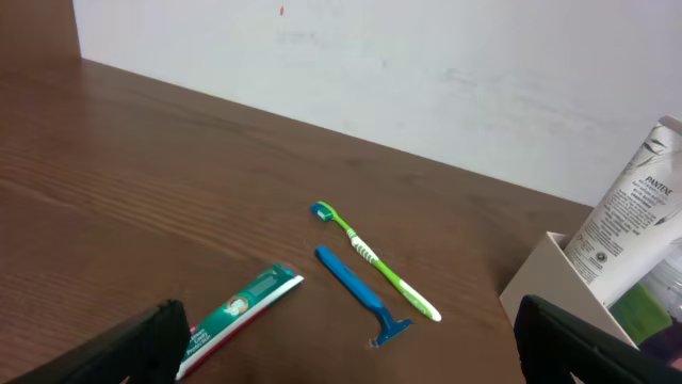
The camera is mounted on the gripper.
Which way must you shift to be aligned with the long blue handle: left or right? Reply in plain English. That's left.
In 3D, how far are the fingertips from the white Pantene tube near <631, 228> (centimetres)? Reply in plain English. It's 26.2 centimeters.
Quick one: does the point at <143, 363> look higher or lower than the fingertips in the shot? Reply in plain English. The point at <143, 363> is lower in the shot.
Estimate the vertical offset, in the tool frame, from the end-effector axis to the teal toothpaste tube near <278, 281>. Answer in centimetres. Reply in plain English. Go 12.5 centimeters down.
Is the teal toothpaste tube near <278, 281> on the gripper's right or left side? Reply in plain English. Hmm, left.
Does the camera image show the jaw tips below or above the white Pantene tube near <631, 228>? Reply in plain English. The jaw tips appear below the white Pantene tube near <631, 228> in the camera image.
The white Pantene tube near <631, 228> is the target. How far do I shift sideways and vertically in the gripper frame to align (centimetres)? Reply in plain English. You'd move 21.1 centimeters right and 6.2 centimeters down.
